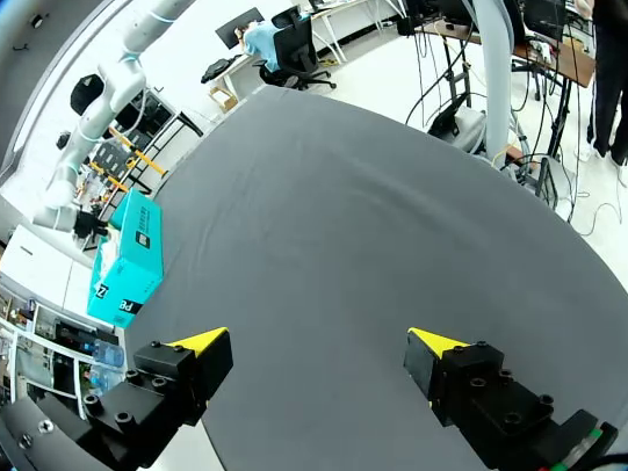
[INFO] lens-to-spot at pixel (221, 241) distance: 52.6 centimetres
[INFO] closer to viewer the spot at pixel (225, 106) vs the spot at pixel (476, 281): the spot at pixel (476, 281)
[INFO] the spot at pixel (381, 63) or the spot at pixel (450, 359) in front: the spot at pixel (450, 359)
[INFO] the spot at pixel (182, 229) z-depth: 65.3 centimetres
